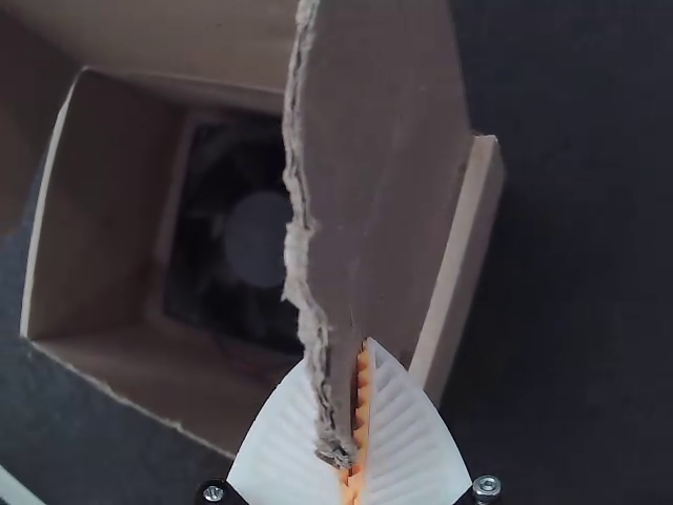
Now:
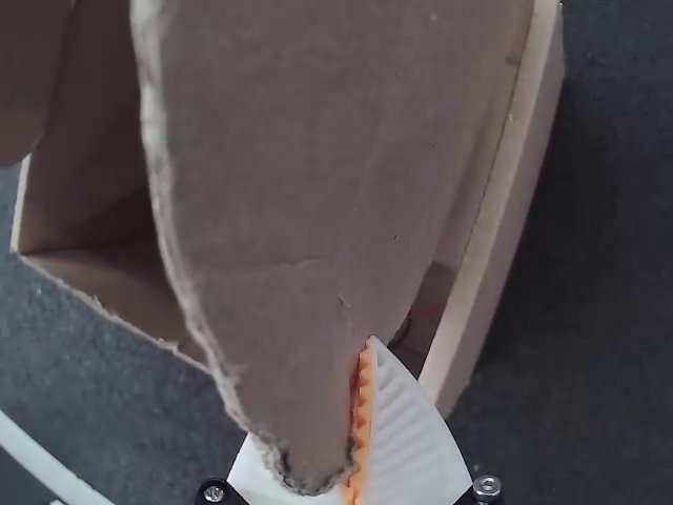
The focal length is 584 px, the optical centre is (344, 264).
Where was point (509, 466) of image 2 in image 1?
out of view
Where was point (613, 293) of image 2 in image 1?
[543, 379]
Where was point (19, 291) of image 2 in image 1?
[11, 350]
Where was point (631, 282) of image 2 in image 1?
[560, 371]
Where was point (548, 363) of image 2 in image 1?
[485, 437]
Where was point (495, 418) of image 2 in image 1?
hidden
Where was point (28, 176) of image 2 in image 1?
[37, 268]
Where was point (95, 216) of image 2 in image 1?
[93, 301]
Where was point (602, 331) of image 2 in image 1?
[533, 412]
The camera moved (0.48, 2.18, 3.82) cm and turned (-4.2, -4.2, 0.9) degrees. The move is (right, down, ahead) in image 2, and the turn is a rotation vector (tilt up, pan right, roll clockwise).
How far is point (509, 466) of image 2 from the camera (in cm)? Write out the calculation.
In image 1: out of view, so can't triangulate
Depth by eye ≈ 21.9 cm
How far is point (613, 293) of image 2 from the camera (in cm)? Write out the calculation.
In image 1: (543, 379)
Lens distortion: too large to triangulate
Depth by eye ≈ 19.8 cm
